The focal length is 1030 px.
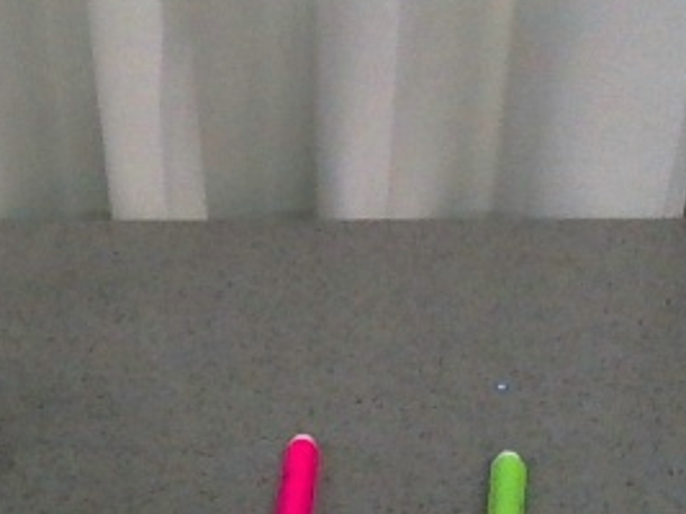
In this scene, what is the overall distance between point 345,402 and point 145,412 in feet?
0.330

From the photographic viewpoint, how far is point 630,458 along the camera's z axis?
497 millimetres

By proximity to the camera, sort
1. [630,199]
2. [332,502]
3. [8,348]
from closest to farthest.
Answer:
[332,502]
[8,348]
[630,199]

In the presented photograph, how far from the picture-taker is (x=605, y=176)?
67.2 cm

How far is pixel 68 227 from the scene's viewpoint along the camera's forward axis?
653 mm

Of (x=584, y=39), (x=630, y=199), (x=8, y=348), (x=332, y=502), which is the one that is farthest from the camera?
(x=630, y=199)

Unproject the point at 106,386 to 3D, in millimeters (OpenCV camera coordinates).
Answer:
(-123, 67, 531)

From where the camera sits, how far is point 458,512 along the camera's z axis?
0.467 meters

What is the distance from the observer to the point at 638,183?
671 mm

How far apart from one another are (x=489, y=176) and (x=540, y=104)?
0.239ft

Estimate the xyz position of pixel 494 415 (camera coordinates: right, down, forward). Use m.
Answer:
(0.074, 0.077, 0.519)

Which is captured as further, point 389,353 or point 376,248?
point 376,248

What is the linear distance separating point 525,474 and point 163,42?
313mm

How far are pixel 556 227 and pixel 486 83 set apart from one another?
10.4 cm

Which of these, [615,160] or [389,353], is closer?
[389,353]

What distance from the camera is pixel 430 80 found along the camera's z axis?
25.19 inches

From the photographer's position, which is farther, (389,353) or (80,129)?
(80,129)

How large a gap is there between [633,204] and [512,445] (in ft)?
0.801

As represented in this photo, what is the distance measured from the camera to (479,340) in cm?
56.7

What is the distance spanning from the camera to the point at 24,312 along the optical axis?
0.581m

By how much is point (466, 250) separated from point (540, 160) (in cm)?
9.4

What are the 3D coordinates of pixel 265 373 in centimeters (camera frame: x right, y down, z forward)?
(-4.1, 6.1, 54.1)

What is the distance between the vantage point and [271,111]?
67.8 cm
